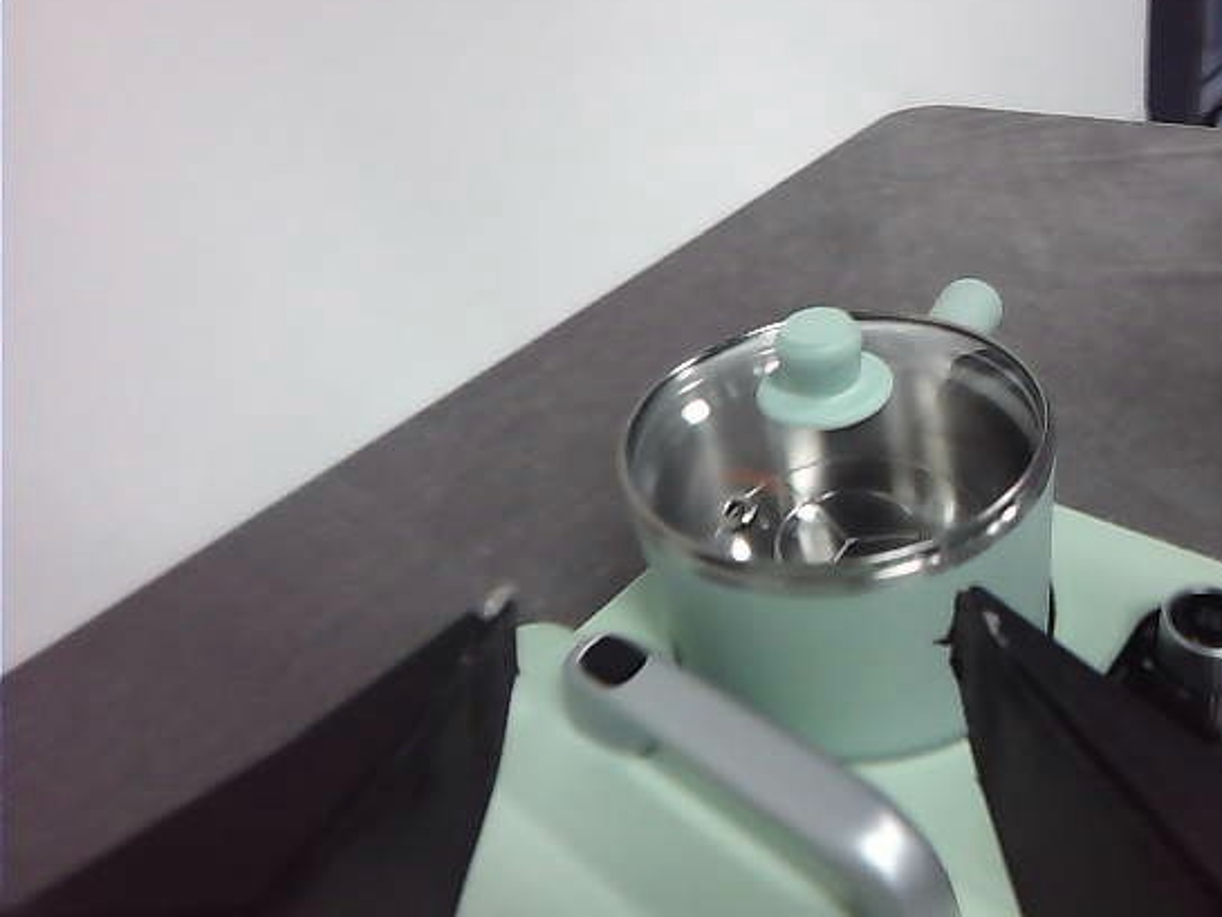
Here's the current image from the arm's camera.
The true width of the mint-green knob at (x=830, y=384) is 4.3 centimetres.
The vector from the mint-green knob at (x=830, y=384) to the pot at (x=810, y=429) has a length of 2.4 centimetres.
